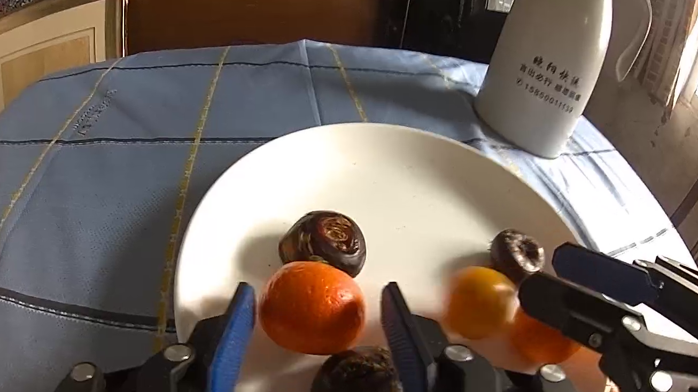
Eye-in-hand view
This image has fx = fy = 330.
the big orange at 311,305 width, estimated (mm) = 40
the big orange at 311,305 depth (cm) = 11
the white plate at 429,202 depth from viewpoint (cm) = 23
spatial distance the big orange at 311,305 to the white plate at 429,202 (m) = 0.15
